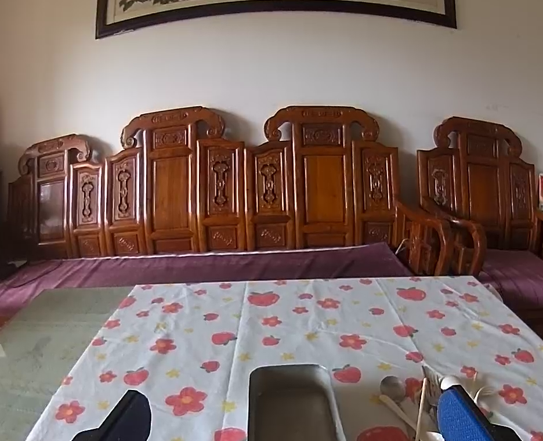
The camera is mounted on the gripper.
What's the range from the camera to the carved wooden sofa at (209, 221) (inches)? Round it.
Maybe 64 in.
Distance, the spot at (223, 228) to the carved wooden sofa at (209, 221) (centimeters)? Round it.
It comes to 7 cm.
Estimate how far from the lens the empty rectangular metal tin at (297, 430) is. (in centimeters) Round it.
Its depth is about 44 cm.
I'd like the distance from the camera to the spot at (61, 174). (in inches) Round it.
Its depth is about 66 in.
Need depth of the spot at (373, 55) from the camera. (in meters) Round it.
1.55 m from the camera.
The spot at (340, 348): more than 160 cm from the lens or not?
No.
